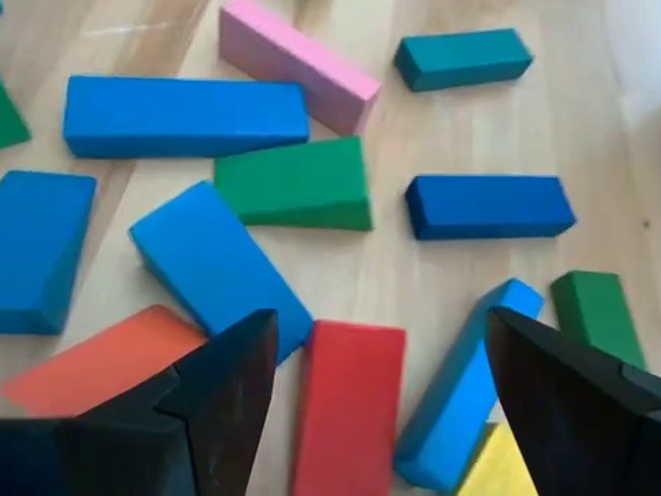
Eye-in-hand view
My camera shows the red block @ 347,404; should I move up or down in this frame to point straight at it?
down
Quick one: lateral offset from the jaws to the red block @ 347,404 in cm?
0.8 centimeters left
The red block @ 347,404 — how far ahead of the fingertips along the approach axis in cm?
1.3 centimeters
